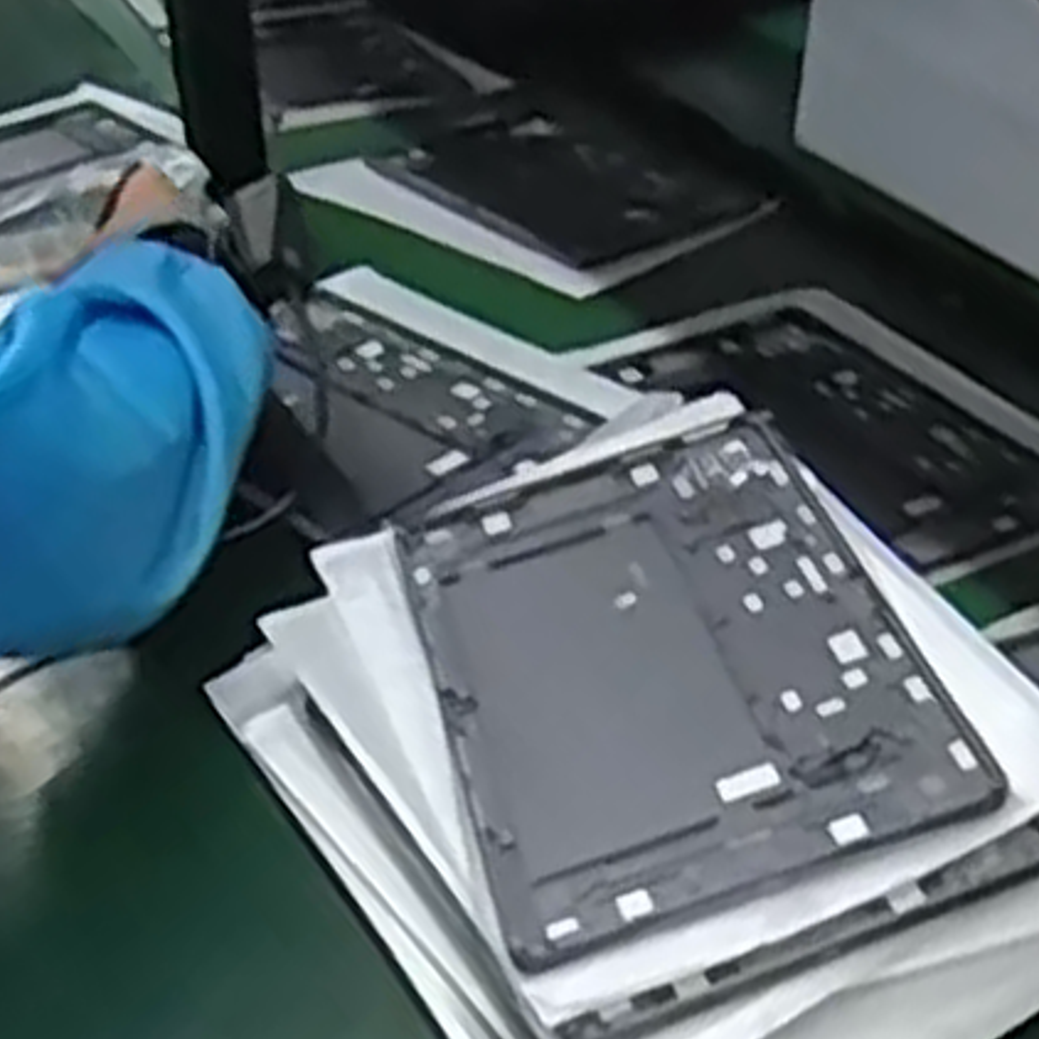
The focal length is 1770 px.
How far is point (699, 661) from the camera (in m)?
0.65
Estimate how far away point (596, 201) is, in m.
1.22
